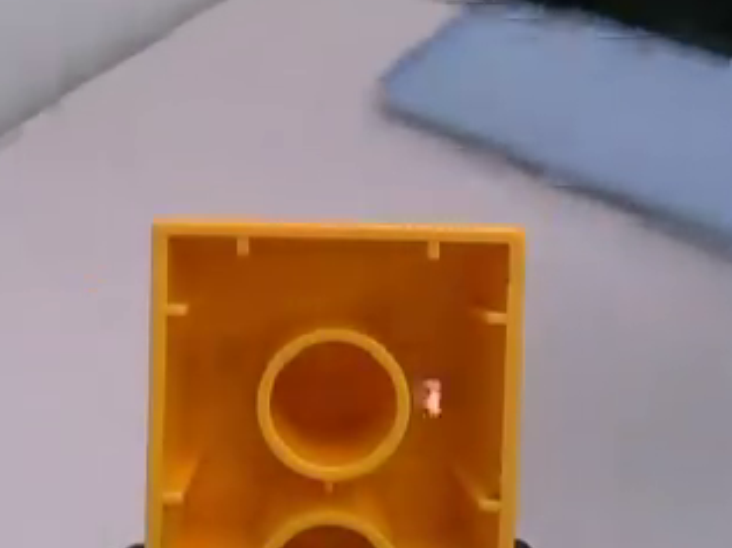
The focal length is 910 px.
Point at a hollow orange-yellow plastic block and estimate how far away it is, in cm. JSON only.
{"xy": [331, 502], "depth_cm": 7.8}
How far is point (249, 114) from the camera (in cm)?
64.7
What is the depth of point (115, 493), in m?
0.393
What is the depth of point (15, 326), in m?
0.468
